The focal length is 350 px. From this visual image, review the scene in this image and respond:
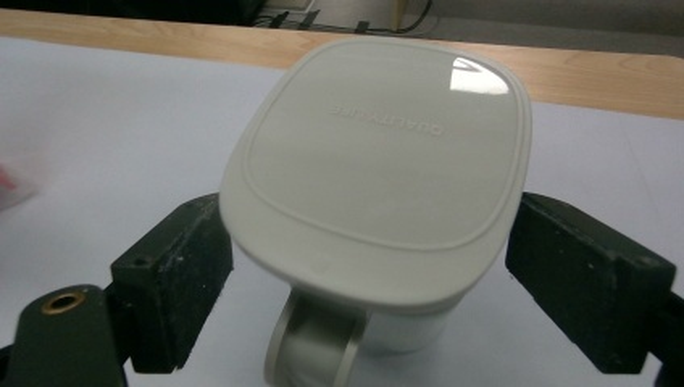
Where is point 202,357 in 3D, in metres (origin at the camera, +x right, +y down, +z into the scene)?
(-0.069, 0.082, 0.174)

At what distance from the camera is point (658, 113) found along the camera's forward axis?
0.839 ft

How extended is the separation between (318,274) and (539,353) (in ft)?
0.45

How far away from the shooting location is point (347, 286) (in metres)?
0.08

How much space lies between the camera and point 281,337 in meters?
0.09

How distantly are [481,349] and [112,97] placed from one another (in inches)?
13.14

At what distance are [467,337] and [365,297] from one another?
115 millimetres

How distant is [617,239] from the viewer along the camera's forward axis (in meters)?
0.07

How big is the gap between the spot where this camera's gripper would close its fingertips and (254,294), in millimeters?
107

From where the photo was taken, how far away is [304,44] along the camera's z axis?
1.147 feet

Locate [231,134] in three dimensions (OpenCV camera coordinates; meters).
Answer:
(-0.081, -0.043, 0.260)

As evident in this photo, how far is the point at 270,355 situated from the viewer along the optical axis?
9.5 cm

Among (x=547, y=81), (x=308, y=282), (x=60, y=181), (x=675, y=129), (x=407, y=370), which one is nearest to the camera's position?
(x=308, y=282)

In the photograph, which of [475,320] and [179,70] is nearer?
[475,320]

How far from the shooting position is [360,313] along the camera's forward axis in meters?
0.09

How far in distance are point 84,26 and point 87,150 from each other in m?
0.25

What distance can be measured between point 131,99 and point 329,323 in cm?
29.0

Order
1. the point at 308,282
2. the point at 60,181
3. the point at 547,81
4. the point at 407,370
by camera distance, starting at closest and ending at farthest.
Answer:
the point at 308,282
the point at 407,370
the point at 60,181
the point at 547,81

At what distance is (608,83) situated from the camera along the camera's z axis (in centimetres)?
27.9

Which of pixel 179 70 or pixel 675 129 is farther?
pixel 179 70

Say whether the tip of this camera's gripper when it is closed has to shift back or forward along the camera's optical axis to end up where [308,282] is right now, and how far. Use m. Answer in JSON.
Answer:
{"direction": "back", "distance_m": 0.032}

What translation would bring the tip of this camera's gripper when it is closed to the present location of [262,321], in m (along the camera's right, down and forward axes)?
(-0.050, 0.060, 0.068)

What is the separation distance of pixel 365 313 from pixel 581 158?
19.8cm

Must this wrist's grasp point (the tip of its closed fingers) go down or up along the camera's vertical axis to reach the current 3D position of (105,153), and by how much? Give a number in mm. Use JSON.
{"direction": "up", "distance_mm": 36}

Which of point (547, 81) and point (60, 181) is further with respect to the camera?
point (547, 81)

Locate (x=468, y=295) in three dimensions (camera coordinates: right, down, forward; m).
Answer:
(0.065, 0.052, 0.178)

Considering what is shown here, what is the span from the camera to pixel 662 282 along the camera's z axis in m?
0.06
